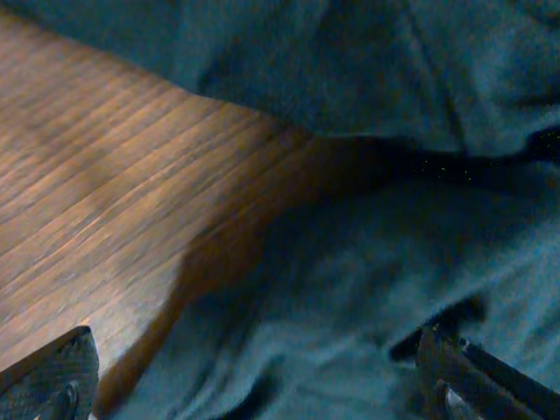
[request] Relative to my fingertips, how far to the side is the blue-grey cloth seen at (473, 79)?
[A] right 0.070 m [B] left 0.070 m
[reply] A
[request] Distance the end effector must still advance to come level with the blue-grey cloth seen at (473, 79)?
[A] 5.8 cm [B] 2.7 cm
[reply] A
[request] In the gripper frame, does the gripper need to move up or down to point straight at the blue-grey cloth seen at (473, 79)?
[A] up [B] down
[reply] A
